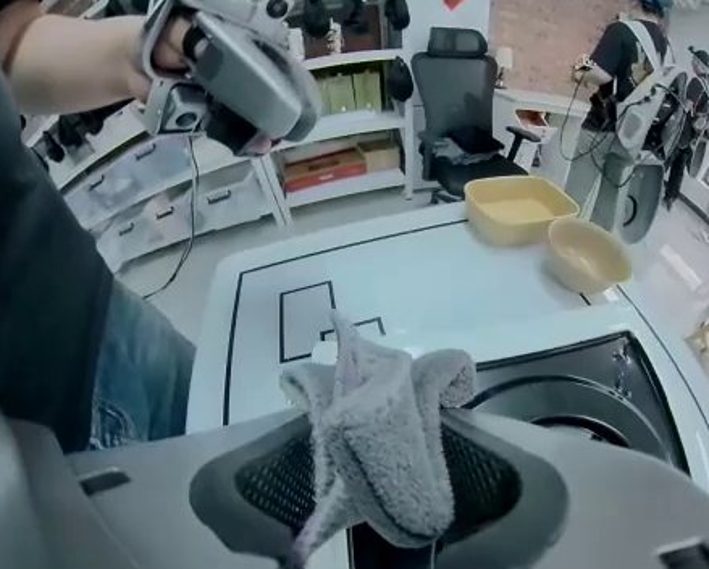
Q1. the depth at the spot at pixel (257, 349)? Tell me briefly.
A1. 0.9ft or so.

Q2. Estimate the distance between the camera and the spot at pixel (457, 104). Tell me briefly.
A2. Maybe 4.0ft.

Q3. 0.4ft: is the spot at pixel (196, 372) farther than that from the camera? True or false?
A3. True.

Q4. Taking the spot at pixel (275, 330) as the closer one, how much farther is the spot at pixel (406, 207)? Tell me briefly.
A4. The spot at pixel (406, 207) is farther by 5.0ft.

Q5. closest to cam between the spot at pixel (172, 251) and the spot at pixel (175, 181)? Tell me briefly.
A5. That would be the spot at pixel (175, 181).

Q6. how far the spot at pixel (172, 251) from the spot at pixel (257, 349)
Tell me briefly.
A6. roughly 7.5ft

